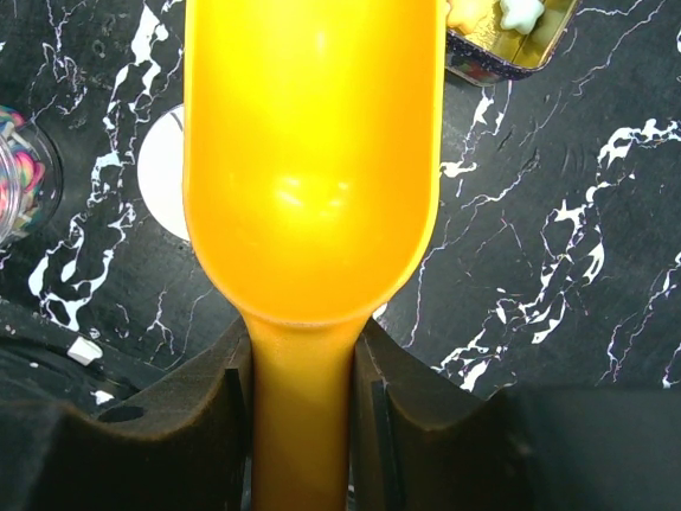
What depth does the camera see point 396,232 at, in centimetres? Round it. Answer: Point 396,232 lies at roughly 12 centimetres from the camera.
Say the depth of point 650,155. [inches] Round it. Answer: The range from the camera to point 650,155 is 13 inches.
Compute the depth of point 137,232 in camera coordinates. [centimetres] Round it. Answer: The z-distance from the camera to point 137,232 is 30 centimetres.
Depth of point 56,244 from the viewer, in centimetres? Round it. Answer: The estimated depth of point 56,244 from the camera is 30 centimetres.
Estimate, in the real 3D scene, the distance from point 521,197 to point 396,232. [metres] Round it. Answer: The distance of point 521,197 from point 396,232 is about 0.24 metres.
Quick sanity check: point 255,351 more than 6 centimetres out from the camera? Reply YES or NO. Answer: YES
